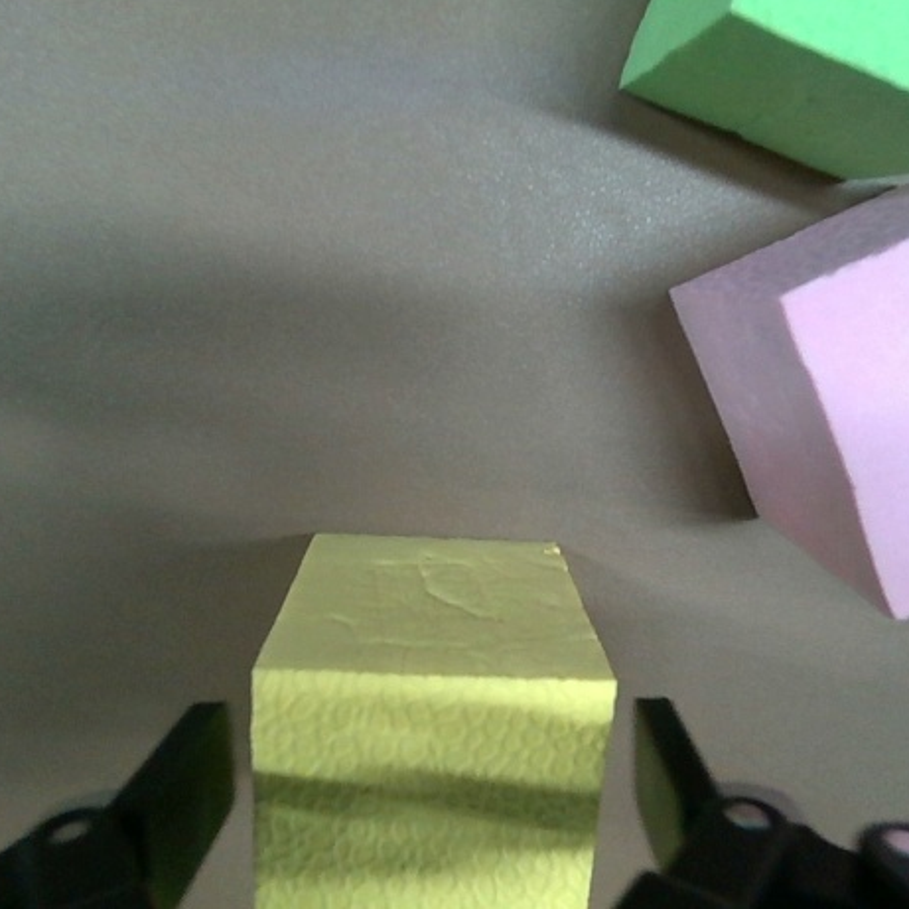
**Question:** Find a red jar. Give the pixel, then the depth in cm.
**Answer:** not in this picture

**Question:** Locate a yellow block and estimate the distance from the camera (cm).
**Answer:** (430, 645), 13 cm

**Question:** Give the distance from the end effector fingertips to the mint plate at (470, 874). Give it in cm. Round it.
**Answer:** no mint plate visible

